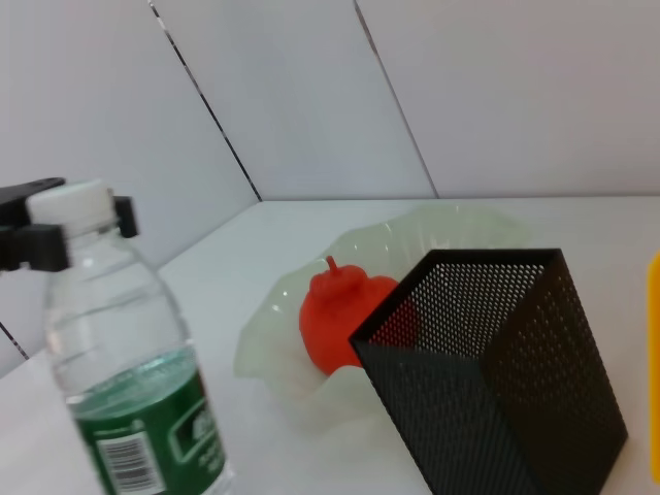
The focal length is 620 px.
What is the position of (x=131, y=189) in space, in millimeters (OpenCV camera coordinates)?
(-297, -86, 906)

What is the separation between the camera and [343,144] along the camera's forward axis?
755 mm

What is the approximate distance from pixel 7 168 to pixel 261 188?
13.74 inches

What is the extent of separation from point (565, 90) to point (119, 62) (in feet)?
2.064

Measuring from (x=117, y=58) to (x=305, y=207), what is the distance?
0.334 metres

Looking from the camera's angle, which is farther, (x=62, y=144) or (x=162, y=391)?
(x=62, y=144)

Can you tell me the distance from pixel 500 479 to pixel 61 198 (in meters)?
0.238

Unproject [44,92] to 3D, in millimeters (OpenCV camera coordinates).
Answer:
(-385, -207, 831)

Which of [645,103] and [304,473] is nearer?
[304,473]

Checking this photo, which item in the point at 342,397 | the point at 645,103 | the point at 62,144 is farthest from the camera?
the point at 62,144

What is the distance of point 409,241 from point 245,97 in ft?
1.428

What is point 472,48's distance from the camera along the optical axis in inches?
21.09

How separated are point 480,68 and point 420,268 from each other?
29.7cm

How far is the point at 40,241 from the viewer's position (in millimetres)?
295

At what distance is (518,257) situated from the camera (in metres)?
0.284

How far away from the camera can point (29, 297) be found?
85.1cm

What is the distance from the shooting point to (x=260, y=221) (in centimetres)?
91.4

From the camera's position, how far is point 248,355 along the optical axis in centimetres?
47.2

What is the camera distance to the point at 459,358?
0.769 feet

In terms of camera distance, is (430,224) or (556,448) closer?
(556,448)

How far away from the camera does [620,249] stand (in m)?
0.451

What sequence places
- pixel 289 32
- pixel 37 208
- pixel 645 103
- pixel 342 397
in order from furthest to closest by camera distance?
pixel 289 32 → pixel 645 103 → pixel 342 397 → pixel 37 208

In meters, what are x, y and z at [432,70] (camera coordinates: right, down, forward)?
(0.089, -0.166, 0.583)
